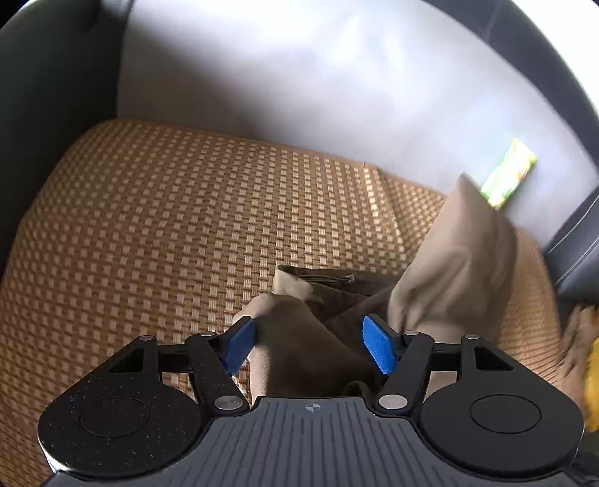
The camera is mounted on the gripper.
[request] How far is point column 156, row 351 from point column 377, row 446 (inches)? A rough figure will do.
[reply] 3 in
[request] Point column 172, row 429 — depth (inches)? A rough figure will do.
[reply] 2 in
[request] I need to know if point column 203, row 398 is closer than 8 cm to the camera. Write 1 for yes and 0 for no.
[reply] 1
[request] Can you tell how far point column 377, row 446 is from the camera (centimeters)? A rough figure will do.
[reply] 5 cm
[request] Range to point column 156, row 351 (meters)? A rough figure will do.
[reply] 0.08 m
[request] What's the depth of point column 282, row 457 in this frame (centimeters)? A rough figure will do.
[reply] 4 cm
